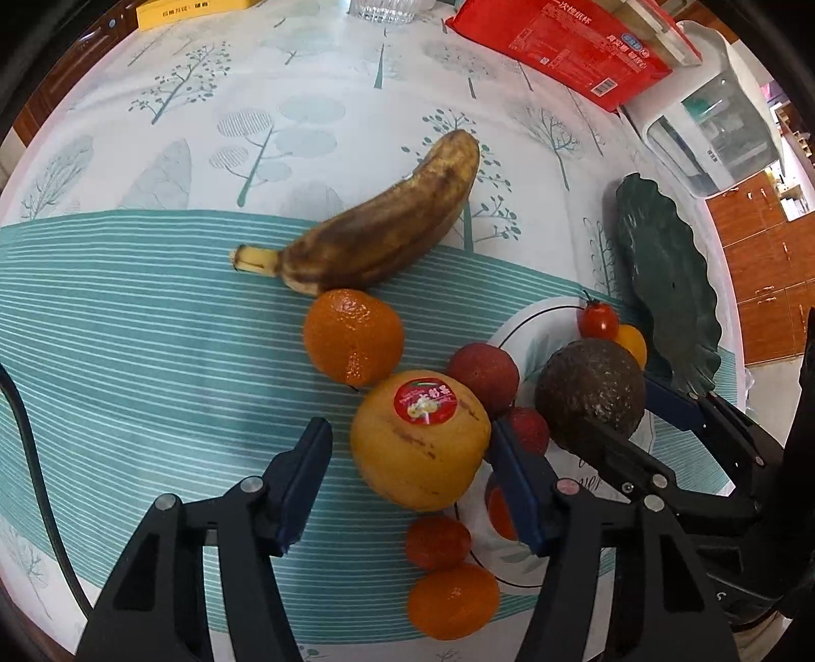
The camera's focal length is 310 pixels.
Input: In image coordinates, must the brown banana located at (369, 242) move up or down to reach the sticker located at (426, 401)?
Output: Down.
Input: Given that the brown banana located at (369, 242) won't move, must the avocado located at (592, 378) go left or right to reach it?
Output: Left.
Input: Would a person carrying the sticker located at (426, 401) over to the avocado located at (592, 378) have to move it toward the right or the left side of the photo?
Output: Right.
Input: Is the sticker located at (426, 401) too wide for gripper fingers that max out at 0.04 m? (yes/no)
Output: No.
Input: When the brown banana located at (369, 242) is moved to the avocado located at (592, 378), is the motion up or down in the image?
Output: Down.
